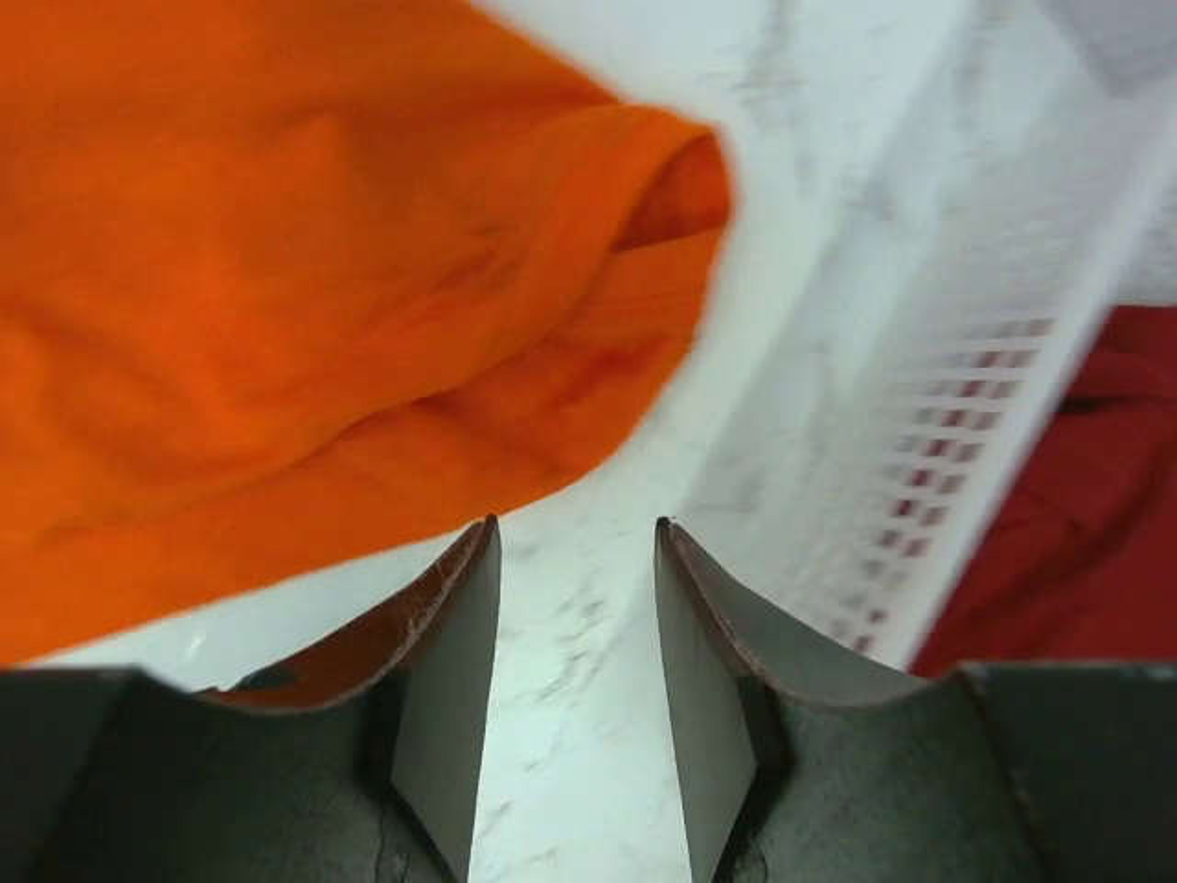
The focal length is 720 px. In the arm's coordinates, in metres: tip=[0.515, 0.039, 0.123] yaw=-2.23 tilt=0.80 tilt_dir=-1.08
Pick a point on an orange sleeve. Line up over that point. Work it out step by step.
Orange sleeve: at (313, 313)
Where the gripper would land: (470, 469)
Gap right in the image: about -0.045 m
Gap up in the image: about 0.050 m
Image right, in the arm's axes = (cos(yaw), sin(yaw)) = (cos(-2.23), sin(-2.23)) = (-0.612, -0.790)
Image up, in the arm's axes = (-sin(yaw), cos(yaw)) = (0.790, -0.612)
Move = gap right * image right + gap up * image up = -0.045 * (-0.612, -0.790) + 0.050 * (0.790, -0.612) = (0.067, 0.005) m
New position = tip + move = (0.515, 0.039) + (0.067, 0.005) = (0.582, 0.044) m
Distance to move = sqrt(0.067^2 + 0.005^2) = 0.067 m
Lined up already (within 0.02 m)? 0.067 >= 0.02, so no
